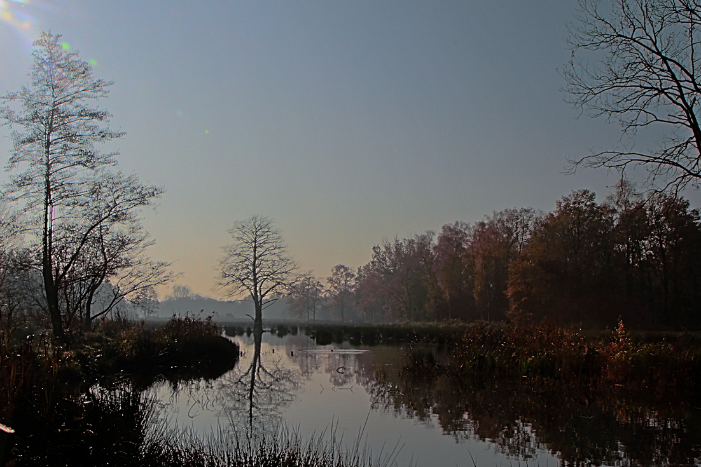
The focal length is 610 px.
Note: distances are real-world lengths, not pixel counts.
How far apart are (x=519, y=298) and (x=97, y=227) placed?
25331mm

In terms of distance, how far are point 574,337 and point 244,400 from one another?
27.8ft

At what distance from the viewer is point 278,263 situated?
47371 millimetres

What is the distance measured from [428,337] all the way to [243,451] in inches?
1008

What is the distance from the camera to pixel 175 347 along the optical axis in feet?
67.8

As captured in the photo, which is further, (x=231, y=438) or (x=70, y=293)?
(x=70, y=293)

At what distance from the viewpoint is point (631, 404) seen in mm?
10463

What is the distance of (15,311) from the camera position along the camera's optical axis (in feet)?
85.8

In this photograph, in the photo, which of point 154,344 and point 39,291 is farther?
point 39,291

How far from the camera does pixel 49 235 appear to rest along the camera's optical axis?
1874 centimetres

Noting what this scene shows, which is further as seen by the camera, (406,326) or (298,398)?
(406,326)

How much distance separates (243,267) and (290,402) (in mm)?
35833

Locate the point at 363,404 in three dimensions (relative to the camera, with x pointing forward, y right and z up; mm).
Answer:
(11747, 261, -3297)

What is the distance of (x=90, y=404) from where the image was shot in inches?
296

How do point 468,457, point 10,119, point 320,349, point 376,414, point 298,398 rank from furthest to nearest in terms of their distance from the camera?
point 320,349 → point 10,119 → point 298,398 → point 376,414 → point 468,457

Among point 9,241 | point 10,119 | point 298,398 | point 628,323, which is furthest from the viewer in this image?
point 628,323

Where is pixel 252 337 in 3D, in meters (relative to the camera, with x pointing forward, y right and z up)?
(45.99, -7.34, -7.84)

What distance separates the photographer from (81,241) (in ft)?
65.1

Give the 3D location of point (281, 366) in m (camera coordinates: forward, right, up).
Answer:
(20.75, -2.32, -4.53)

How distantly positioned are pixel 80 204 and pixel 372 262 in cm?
5649

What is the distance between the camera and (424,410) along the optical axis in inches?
419

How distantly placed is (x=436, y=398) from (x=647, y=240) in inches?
1280

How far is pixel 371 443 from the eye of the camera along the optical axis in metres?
7.89
